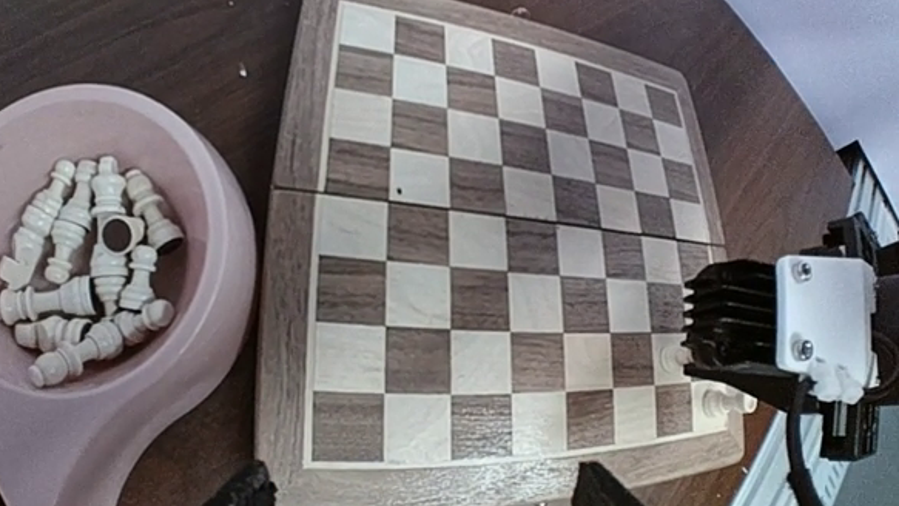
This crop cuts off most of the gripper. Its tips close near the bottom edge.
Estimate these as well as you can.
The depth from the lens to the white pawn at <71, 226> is 194 mm.
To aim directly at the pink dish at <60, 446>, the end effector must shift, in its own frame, down.
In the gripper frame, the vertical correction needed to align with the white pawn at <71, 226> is 5 mm up.
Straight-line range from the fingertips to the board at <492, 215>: 180 mm.
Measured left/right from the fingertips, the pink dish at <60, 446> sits 129 mm to the left.
